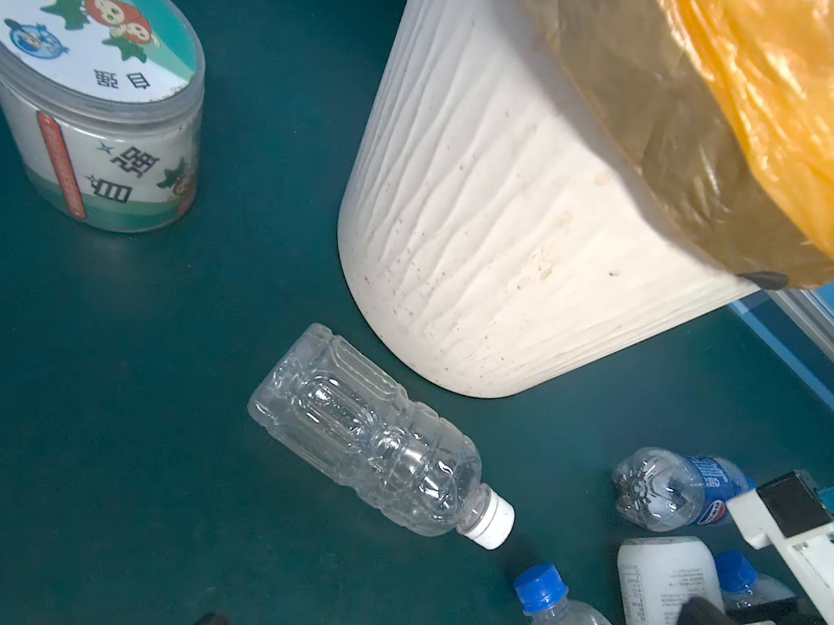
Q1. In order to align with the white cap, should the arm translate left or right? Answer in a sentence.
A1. For the white cap, it's right.

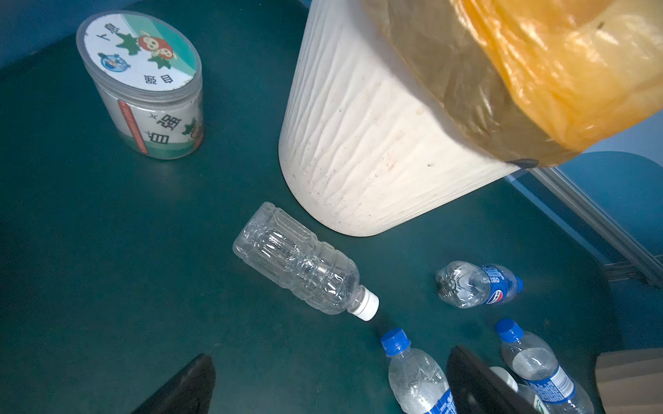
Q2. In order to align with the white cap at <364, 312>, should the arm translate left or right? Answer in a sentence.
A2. For the white cap at <364, 312>, it's right.

